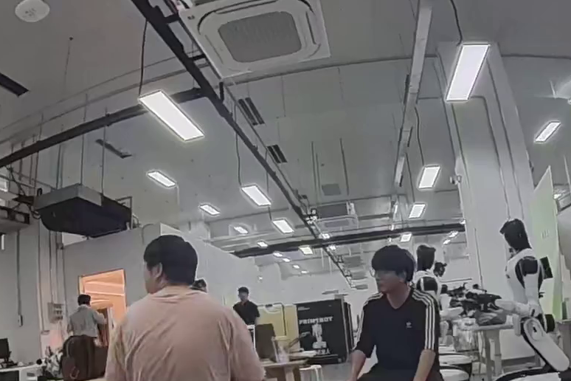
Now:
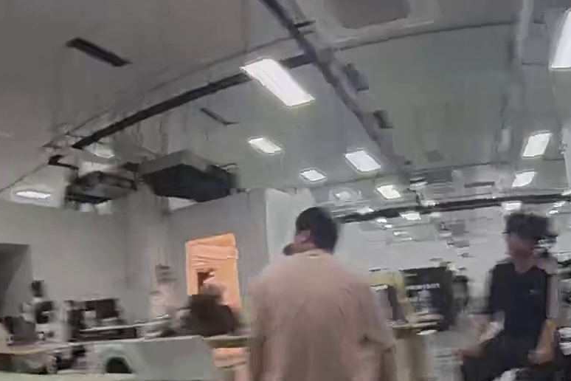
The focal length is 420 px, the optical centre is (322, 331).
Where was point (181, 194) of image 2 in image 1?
[74, 229]
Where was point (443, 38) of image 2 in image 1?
[338, 73]
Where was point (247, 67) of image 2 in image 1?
[144, 99]
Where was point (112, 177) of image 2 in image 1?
[6, 210]
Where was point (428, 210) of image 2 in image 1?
[323, 244]
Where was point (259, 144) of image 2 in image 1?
[156, 177]
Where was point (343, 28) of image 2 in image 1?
[237, 62]
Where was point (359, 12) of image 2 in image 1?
[253, 46]
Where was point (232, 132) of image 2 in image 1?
[128, 165]
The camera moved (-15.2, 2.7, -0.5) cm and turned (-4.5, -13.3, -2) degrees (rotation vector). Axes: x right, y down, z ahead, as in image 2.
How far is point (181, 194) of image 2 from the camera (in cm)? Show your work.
Match in image 1: (74, 229)
Lens distortion: too large to triangulate
Depth by eye ≈ 706.7 cm
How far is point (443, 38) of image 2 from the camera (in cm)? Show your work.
Match in image 1: (338, 73)
Lens distortion: too large to triangulate
Depth by eye ≈ 541.2 cm
